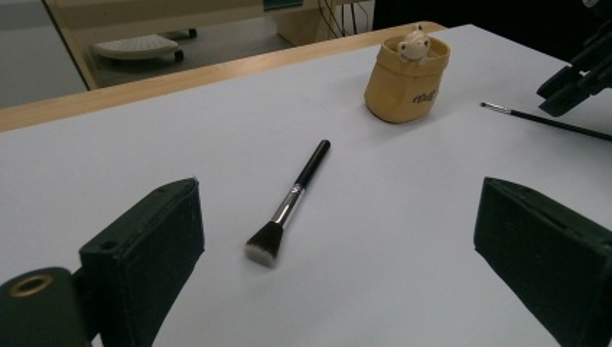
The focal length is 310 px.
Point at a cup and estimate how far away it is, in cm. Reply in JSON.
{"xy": [406, 80], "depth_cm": 33.0}
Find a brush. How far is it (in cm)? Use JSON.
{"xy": [289, 207], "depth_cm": 26.0}
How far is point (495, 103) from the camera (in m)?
0.411
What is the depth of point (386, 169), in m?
0.310
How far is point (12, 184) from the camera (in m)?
0.277
